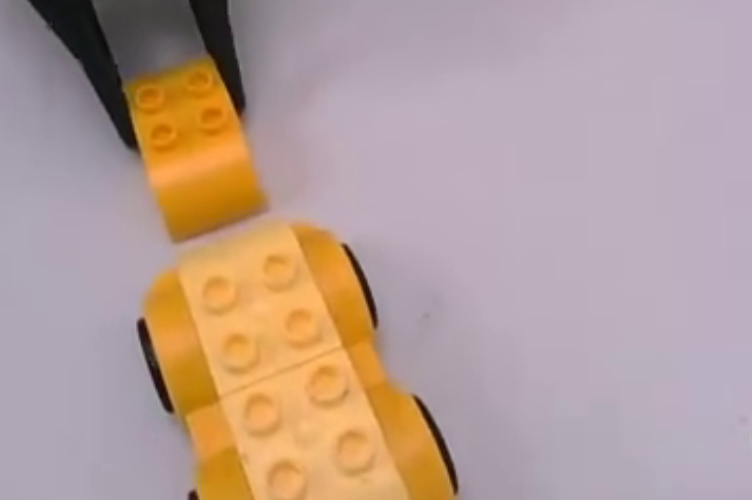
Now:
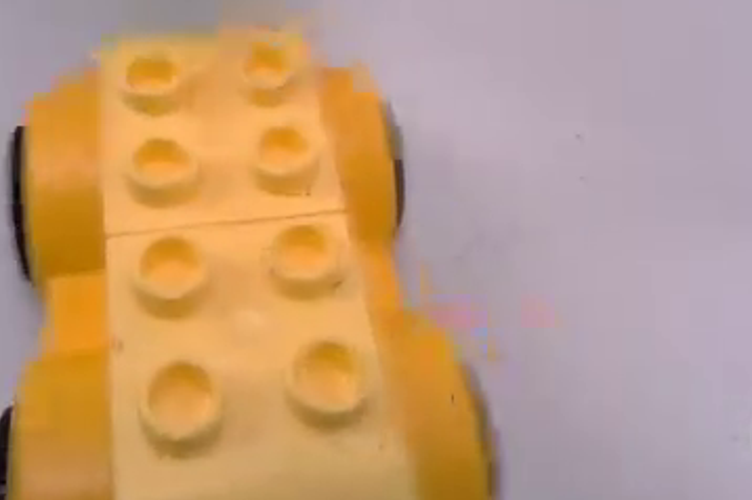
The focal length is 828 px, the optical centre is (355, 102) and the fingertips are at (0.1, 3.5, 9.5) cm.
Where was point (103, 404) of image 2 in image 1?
[246, 488]
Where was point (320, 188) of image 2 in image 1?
[325, 335]
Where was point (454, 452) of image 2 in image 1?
[425, 463]
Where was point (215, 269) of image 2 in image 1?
[282, 404]
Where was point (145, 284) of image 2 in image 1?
[249, 423]
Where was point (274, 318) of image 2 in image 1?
[319, 423]
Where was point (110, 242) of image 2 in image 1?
[223, 401]
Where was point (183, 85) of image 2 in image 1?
[235, 292]
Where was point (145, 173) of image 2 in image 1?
[230, 356]
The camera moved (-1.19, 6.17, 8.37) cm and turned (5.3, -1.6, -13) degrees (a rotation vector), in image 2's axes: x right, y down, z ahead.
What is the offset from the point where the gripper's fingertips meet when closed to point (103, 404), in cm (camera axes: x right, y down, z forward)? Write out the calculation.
Match in image 1: (246, 488)
Lens distortion: small
With the camera's turn undone = (246, 488) rotated by (-5.3, 1.6, 13) degrees = (168, 549)
Disparity in y = 549 - 404 = 145 px
Pixels from centre = 549 - 102 = 447 px
Depth = (focal length · move down - pixels from centre · move ahead) / disparity = (828 · 6.17 - 447 · 8.37) / 145 = (5108.76 - 3741.39) / 145 = 1367.37 / 145 = 9.4 cm
Right of the camera = (x - centre x) · depth / focal length = (103 - 355) · 9.4 / 828 = -2.9 cm
Down from the camera = (y - centre y) · depth / focal length = (404 - 102) · 9.4 / 828 = 3.4 cm
From the fingertips = (right, down, depth) - fingertips = (-2.9, 3.4, 9.4) - (0.1, 3.5, 9.5) = (-3.0, -0.1, -0.1) cm
If I closed now, would that point be between the fingertips? maybe
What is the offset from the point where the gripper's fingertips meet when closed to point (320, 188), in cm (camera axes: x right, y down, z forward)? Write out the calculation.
Match in image 1: (325, 335)
Lens distortion: small
With the camera's turn undone = (325, 335) rotated by (-5.3, 1.6, 13) degrees = (285, 408)
Disparity in y = 408 - 188 = 220 px
Pixels from centre = 408 - 102 = 306 px
Depth = (focal length · move down - pixels from centre · move ahead) / disparity = (828 · 6.17 - 306 · 8.37) / 220 = (5108.76 - 2561.22) / 220 = 2547.54 / 220 = 11.6 cm
Right of the camera = (x - centre x) · depth / focal length = (320 - 355) · 11.6 / 828 = -0.5 cm
Down from the camera = (y - centre y) · depth / focal length = (188 - 102) · 11.6 / 828 = 1.2 cm
From the fingertips = (right, down, depth) - fingertips = (-0.5, 1.2, 11.6) - (0.1, 3.5, 9.5) = (-0.6, -2.3, 2.1) cm
If I closed now, would that point be between the fingertips? no
